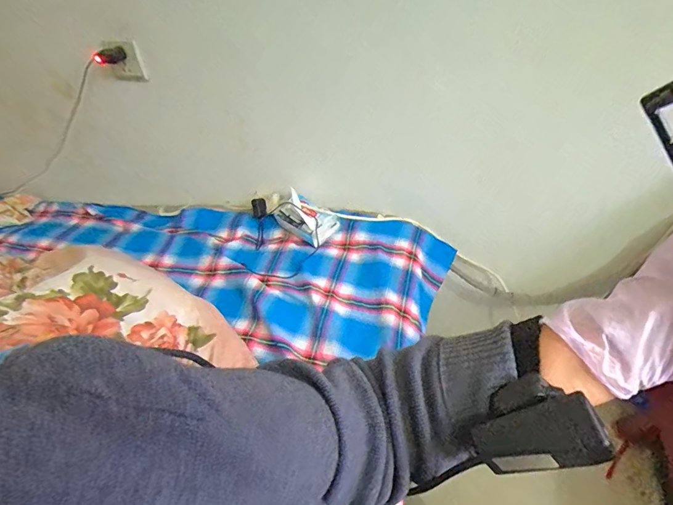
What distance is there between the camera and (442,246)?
39.84 inches

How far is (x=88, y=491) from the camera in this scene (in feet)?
0.465

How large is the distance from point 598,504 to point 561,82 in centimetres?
100.2

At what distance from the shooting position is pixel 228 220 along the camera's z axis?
1090 millimetres

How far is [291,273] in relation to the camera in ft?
2.978

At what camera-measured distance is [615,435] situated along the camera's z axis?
1127 millimetres

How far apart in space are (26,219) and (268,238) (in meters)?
0.741

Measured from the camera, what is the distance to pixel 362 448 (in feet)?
0.879

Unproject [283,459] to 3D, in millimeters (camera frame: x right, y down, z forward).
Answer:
(-27, 104, 206)

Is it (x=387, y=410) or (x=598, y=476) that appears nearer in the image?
(x=387, y=410)

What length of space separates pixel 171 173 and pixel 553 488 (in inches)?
53.87

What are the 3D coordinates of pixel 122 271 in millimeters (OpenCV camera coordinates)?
(-380, 33, 725)

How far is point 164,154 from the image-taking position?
3.845 ft

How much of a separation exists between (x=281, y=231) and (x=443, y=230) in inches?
15.83

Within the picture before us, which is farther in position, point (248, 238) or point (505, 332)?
point (248, 238)

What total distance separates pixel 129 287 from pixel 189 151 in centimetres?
59.5

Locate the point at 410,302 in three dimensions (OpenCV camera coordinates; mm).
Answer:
(154, 105, 853)

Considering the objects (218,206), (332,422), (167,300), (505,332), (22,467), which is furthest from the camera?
(218,206)

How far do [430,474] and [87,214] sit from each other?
3.914 ft

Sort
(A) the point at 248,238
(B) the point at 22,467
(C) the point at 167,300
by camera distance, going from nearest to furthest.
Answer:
(B) the point at 22,467, (C) the point at 167,300, (A) the point at 248,238

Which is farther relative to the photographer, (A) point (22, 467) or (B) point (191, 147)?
(B) point (191, 147)

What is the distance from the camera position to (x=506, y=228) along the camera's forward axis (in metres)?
1.005

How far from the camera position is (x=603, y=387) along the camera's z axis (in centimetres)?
25.2
